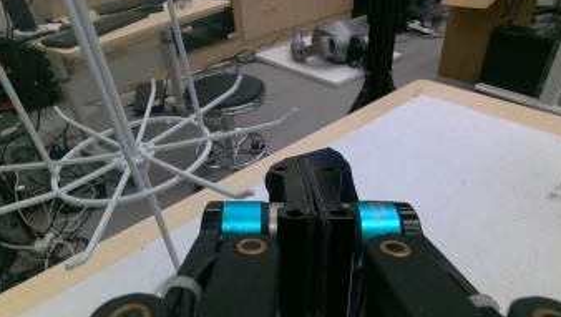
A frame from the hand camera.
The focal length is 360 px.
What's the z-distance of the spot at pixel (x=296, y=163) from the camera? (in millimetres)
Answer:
127 mm
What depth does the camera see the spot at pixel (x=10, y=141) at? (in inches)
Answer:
53.3 in
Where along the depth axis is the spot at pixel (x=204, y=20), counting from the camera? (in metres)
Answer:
2.976 m
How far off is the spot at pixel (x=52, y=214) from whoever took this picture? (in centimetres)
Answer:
146.7 cm
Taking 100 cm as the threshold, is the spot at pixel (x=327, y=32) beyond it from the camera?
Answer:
Yes
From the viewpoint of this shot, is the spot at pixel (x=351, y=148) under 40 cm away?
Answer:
No
